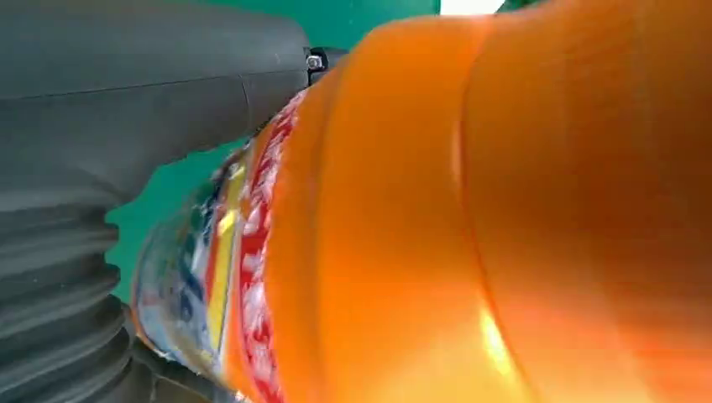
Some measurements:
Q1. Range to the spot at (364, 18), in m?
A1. approximately 0.582 m

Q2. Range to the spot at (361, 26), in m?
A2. approximately 0.585 m

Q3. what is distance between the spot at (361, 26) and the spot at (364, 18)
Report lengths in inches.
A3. approximately 0.5 in

